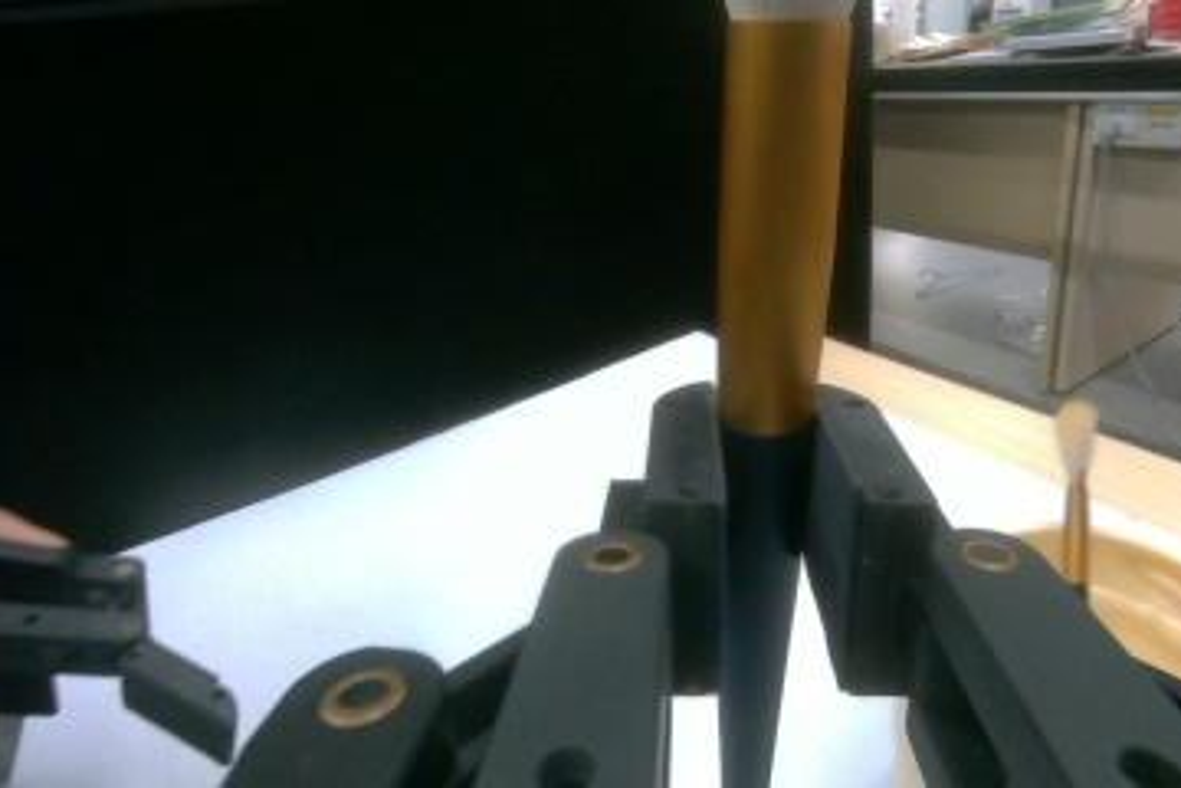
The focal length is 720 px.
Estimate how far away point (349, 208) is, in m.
0.640
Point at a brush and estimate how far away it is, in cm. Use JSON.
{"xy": [785, 215], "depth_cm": 8.2}
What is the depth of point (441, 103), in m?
0.671
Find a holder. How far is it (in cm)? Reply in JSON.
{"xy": [1153, 609], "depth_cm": 22.2}
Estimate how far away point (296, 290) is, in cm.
62.5
